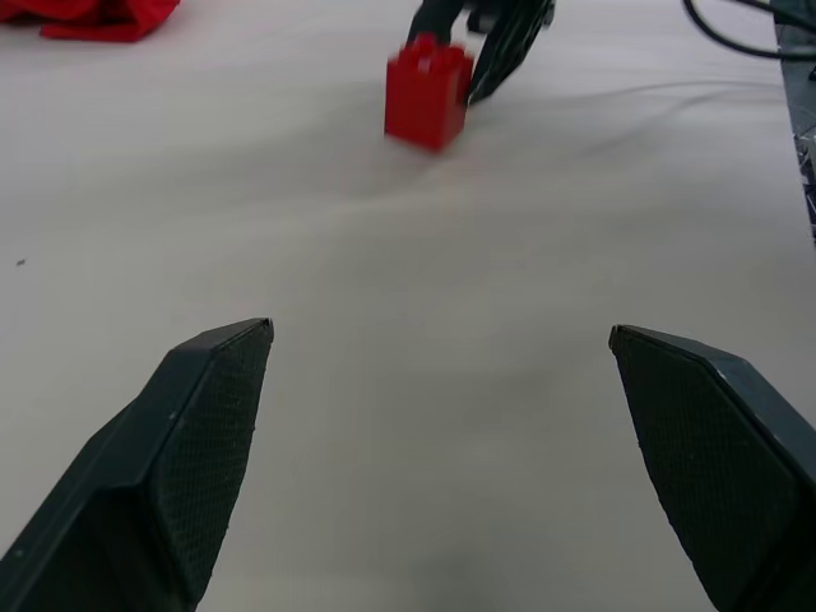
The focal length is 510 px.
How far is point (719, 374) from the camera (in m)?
0.07
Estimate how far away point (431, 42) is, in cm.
27.9
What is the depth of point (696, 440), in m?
0.07
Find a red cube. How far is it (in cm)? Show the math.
Pixel: (429, 75)
Opposite edges: (387, 86), (464, 98)
Apparent span = sqrt((464 - 387)^2 + (98 - 86)^2) = 78 px
Real span ≈ 4.2 cm
Depth = focal length * real span / apparent span = 510 * 4.2 / 78 = 27.5 cm
